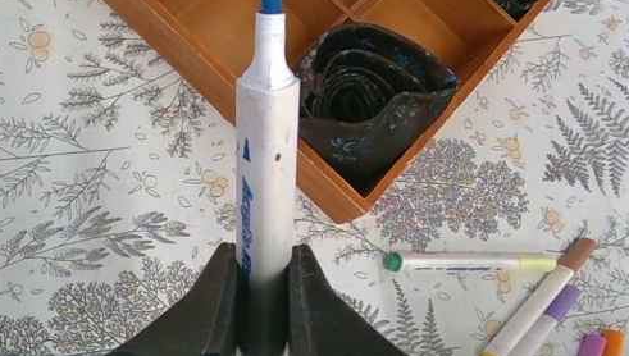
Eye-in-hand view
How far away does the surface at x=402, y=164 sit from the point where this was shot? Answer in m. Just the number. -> 0.330
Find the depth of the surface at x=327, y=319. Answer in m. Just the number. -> 0.092
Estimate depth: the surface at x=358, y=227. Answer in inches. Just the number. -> 14.4
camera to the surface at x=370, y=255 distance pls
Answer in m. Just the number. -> 0.365
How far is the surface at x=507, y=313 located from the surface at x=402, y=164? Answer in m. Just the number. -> 0.139
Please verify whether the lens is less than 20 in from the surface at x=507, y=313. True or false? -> True
